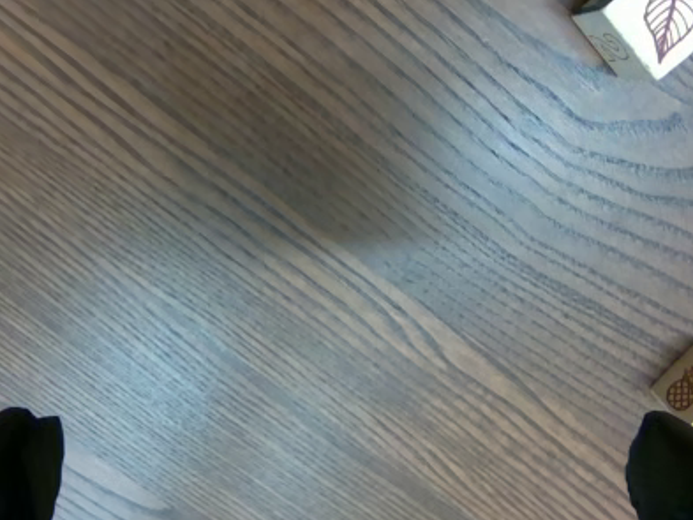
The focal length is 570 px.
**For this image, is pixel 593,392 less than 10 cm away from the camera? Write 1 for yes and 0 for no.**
0

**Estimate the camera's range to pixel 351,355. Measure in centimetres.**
25.6 cm

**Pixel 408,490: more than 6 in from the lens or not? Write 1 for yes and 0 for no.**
1

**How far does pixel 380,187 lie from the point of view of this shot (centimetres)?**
23.1 cm

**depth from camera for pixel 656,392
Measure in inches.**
10.0 in

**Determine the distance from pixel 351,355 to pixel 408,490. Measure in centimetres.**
7.7 cm

